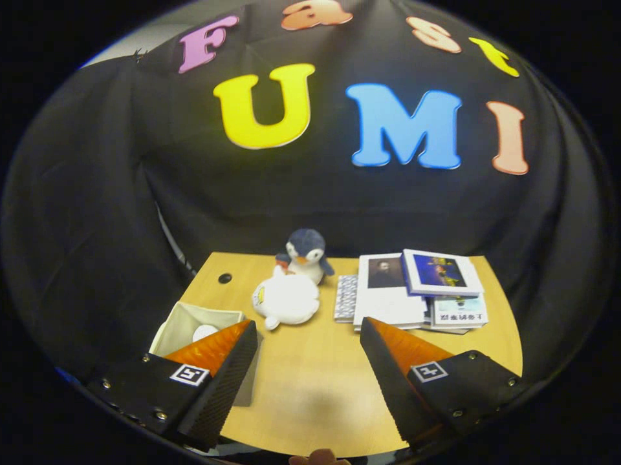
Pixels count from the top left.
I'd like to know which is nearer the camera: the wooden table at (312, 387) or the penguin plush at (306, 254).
wooden table
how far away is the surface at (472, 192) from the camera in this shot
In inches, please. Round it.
19
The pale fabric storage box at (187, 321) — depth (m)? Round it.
0.40
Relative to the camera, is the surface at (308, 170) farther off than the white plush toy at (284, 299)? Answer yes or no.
Yes.
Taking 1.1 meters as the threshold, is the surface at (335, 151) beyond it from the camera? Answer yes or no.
No.
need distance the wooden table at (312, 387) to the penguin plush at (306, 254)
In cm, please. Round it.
35
